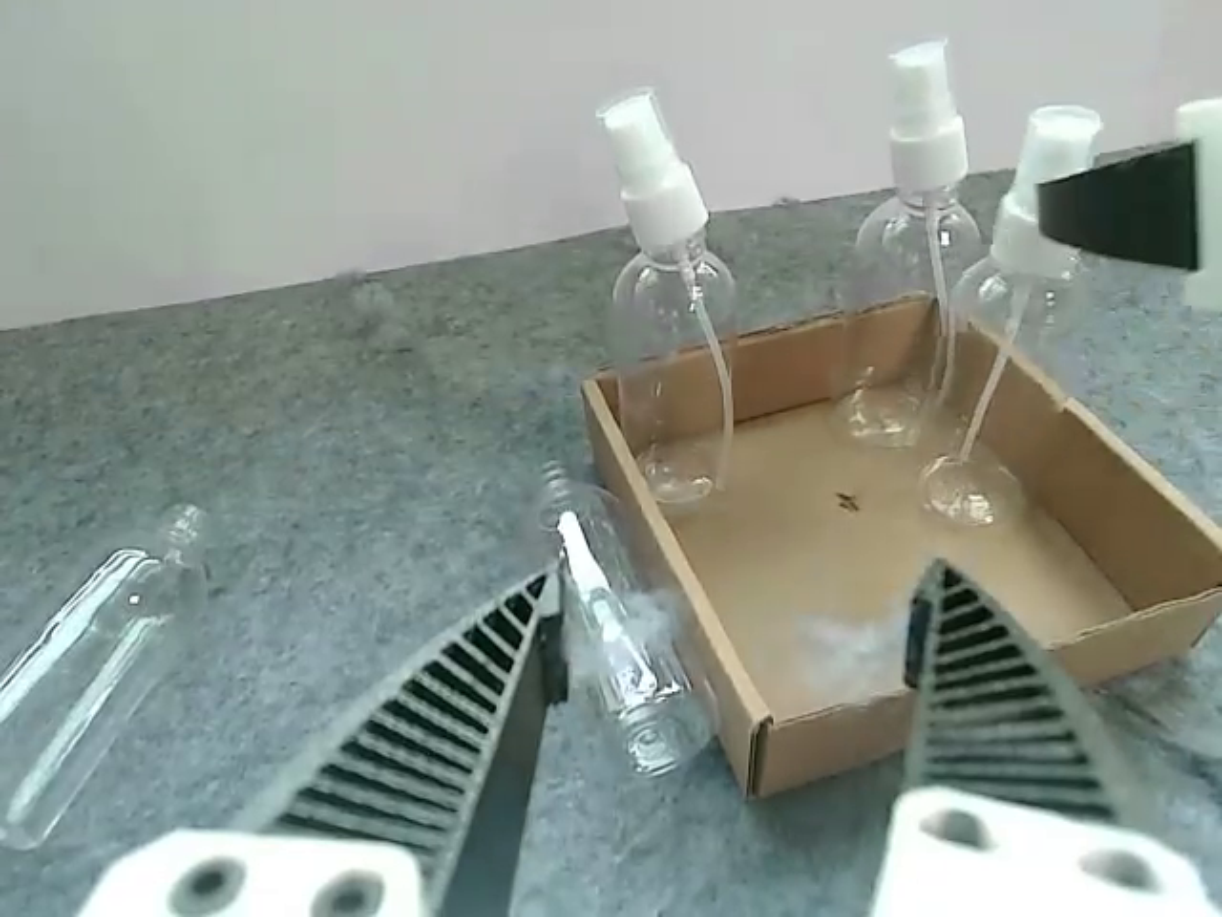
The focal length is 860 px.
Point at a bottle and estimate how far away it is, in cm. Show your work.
Position in the image: (673, 333)
Edge pixels: (613, 301), (734, 296)
Apparent size = √((734 − 613)² + (301 − 296)²) = 121 px
Actual size ≈ 3.9 cm
Depth = focal length × actual size ÷ apparent size = 860 × 3.9 ÷ 121 = 27.7 cm
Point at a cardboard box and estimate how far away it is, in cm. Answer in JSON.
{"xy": [816, 539], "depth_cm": 30.8}
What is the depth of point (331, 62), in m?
0.393
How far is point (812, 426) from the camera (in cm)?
35.0
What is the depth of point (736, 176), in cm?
46.6
